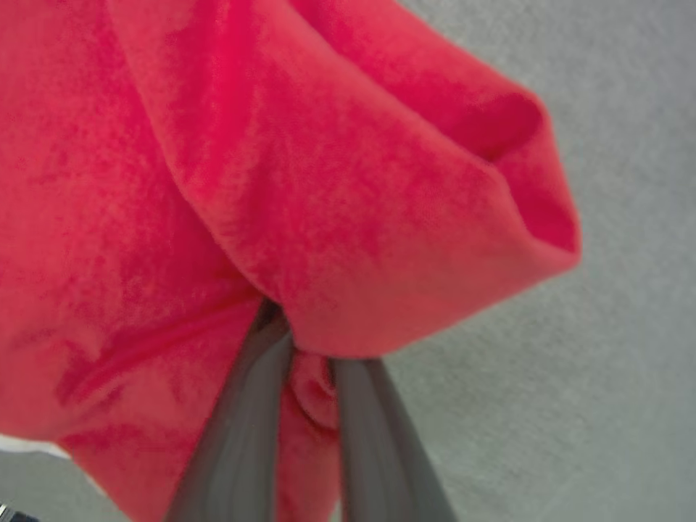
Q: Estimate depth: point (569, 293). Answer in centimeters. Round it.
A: About 15 cm from the camera.
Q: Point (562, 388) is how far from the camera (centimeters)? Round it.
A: Point (562, 388) sits about 16 cm away.
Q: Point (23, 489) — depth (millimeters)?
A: 115 mm.
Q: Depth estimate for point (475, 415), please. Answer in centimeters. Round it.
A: Estimated at 15 cm.
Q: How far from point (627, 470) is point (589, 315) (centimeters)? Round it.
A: It's about 10 cm.
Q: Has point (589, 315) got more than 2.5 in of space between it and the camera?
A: Yes.
